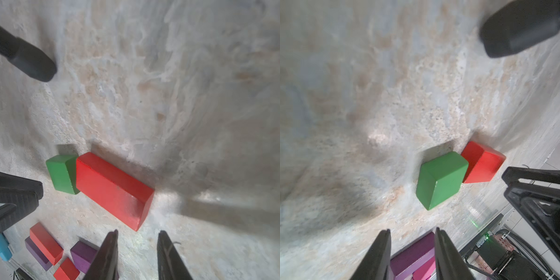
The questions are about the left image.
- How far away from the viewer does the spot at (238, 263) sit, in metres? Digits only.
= 0.094
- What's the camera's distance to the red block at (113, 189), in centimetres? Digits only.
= 10.7
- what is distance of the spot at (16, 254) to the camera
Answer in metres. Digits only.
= 0.443
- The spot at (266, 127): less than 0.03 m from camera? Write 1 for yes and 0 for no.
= 0
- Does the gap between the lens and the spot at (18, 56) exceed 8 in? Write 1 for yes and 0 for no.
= 0
